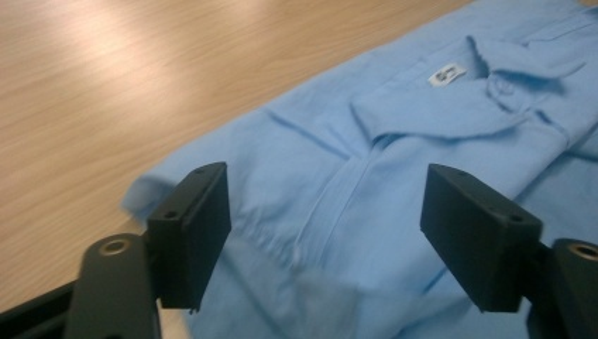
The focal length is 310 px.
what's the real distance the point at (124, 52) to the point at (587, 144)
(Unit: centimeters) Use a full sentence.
The actual distance between the point at (124, 52) and the point at (587, 144) is close to 33.6 centimeters.

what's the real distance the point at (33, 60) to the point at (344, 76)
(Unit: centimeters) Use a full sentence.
The actual distance between the point at (33, 60) and the point at (344, 76) is close to 24.4 centimeters.

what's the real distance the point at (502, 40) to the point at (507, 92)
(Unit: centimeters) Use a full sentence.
The actual distance between the point at (502, 40) and the point at (507, 92) is close to 8.0 centimeters.

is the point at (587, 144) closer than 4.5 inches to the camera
no

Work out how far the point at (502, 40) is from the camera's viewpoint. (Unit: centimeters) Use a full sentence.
The distance between the lens and the point at (502, 40) is 25.1 centimeters.

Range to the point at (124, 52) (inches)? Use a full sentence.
Measured from the camera, the point at (124, 52) is 9.8 inches away.

